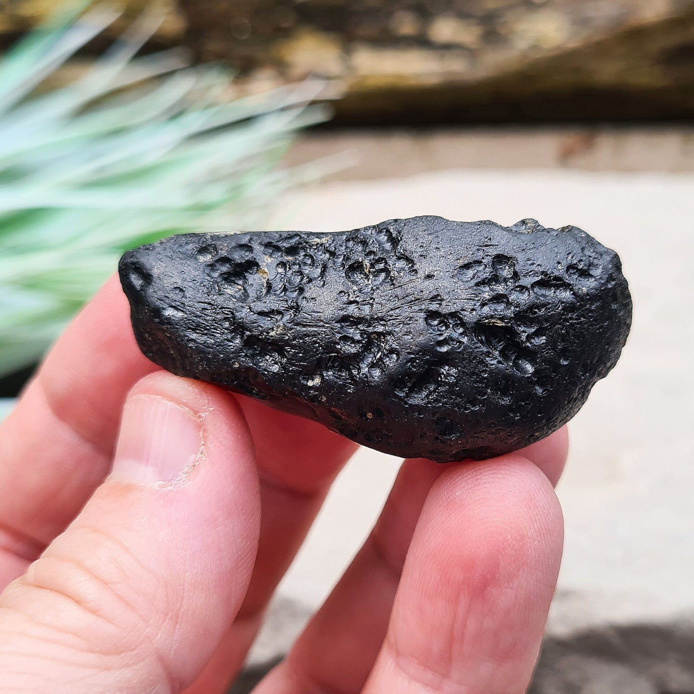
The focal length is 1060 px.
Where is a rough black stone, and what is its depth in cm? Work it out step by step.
Pixel: (391, 327)
Opposite edges: (130, 303), (623, 341)
Apparent size = sqrt((623 - 130)^2 + (341 - 303)^2) = 494 px
Actual size: about 6.0 cm
Distance = focal length * actual size / apparent size = 1060 * 6.0 / 494 = 12.9 cm
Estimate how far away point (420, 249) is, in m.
0.131
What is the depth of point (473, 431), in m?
0.126
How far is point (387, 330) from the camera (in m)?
0.127
